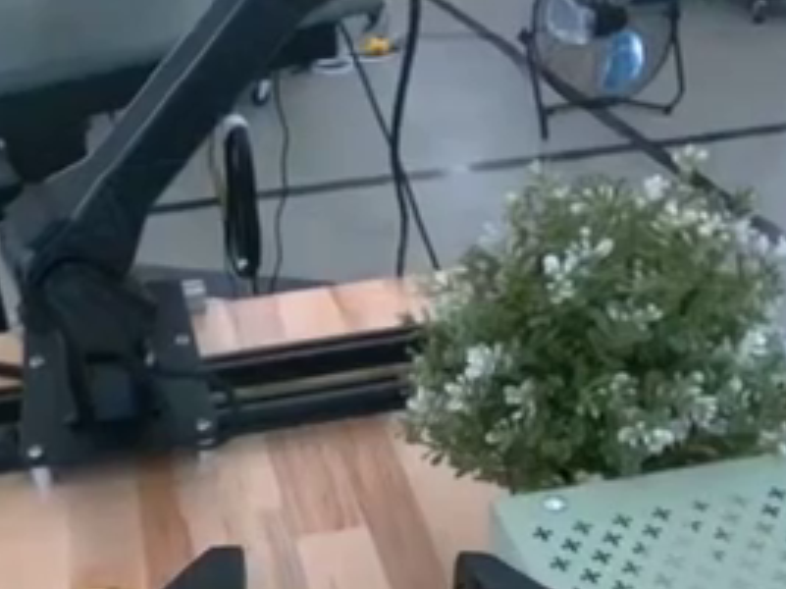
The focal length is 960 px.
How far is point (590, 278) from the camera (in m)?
0.390
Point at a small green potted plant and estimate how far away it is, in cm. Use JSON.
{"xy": [607, 363], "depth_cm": 39.6}
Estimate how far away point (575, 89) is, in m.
3.308
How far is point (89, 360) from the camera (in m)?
0.616
